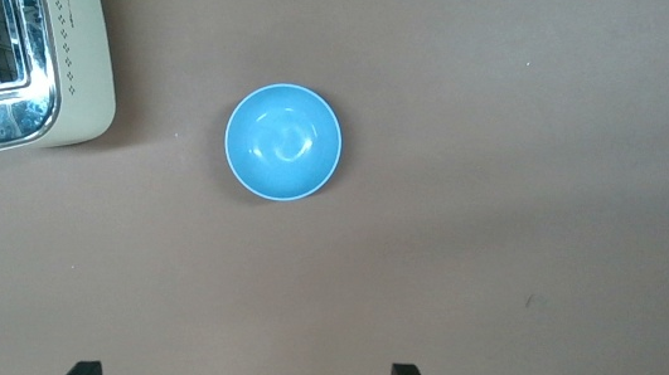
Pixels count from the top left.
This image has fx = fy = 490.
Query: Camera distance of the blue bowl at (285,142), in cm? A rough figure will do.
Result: 61 cm.
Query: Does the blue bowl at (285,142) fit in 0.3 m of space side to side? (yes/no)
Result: Yes.
